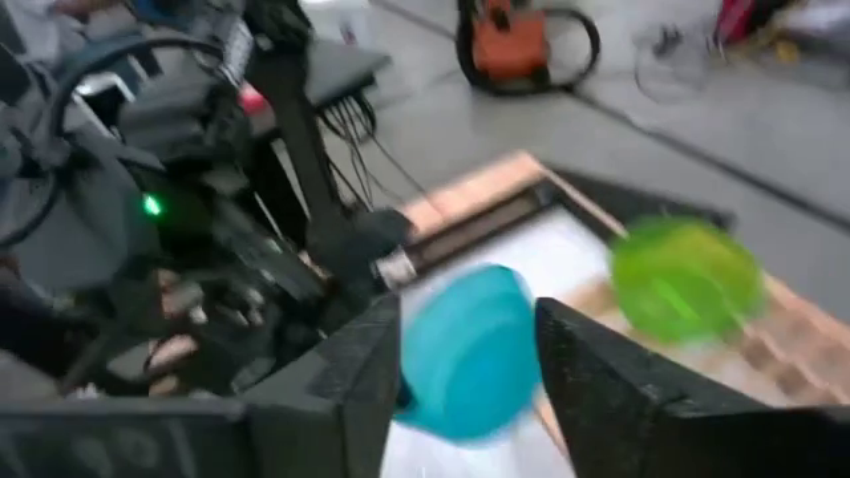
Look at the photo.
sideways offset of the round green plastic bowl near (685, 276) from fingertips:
9.2 in right.
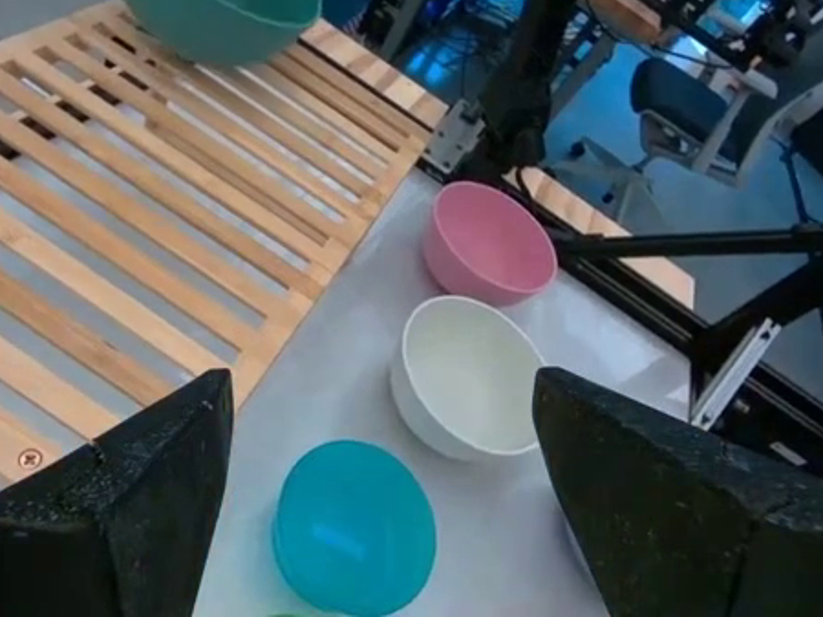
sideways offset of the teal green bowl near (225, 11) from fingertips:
3.0 in left.
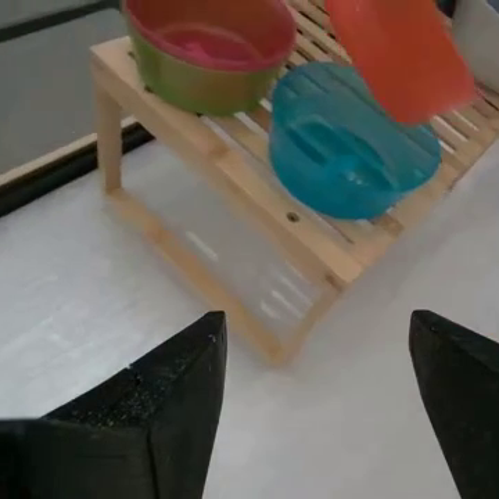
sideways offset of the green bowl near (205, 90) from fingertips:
2.3 in left.
